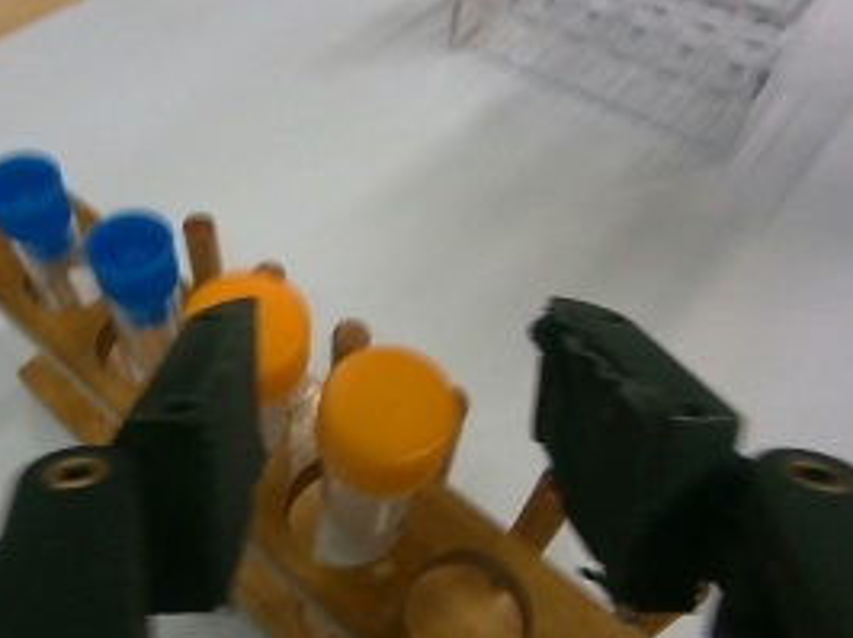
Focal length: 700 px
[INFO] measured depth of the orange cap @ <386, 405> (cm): 10.3
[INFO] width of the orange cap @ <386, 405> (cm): 2.0
